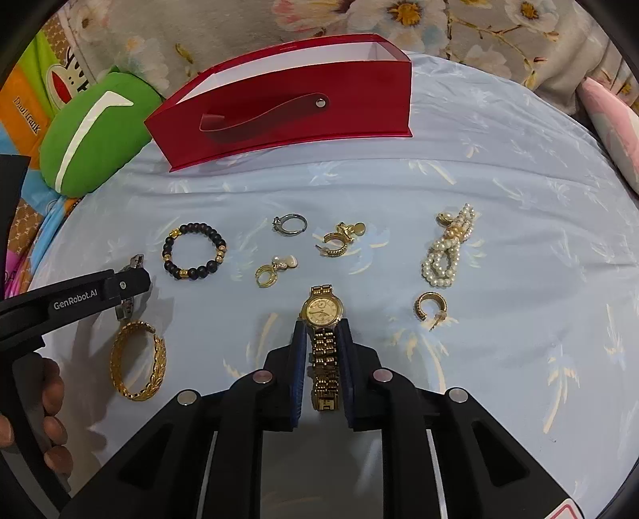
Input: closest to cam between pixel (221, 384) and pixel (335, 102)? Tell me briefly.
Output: Checking pixel (221, 384) against pixel (335, 102), the one with less depth is pixel (221, 384).
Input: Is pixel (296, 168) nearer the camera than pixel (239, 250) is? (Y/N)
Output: N
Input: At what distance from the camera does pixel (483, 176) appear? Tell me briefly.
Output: The z-distance from the camera to pixel (483, 176) is 18.7 centimeters.
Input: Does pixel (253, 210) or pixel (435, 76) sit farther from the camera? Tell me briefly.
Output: Between pixel (253, 210) and pixel (435, 76), the one lying at greater depth is pixel (435, 76).
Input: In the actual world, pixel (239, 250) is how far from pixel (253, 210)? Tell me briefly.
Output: Pixel (239, 250) and pixel (253, 210) sit about 4.1 centimeters from each other.
